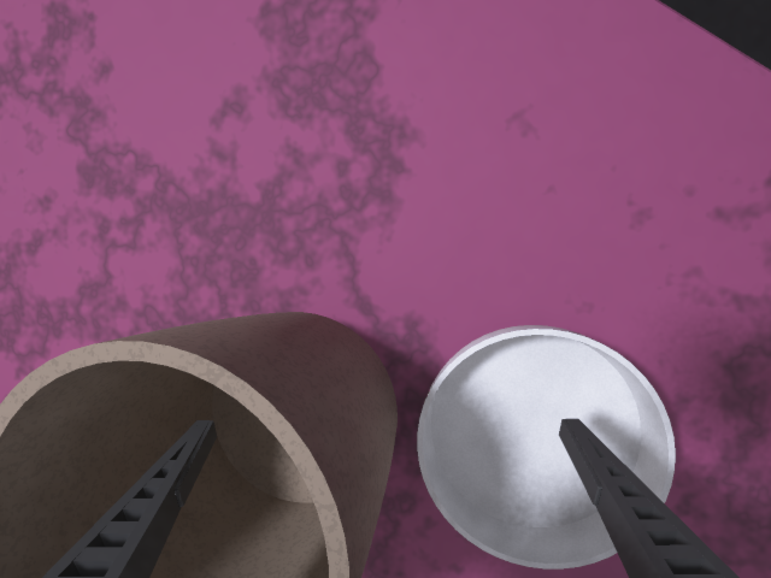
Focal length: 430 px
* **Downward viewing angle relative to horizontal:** 79°
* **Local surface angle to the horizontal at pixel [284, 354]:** 89°
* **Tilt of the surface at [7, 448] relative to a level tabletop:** 90°
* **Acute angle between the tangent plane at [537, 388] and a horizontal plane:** 0°
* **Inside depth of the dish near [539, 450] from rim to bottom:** 19 mm
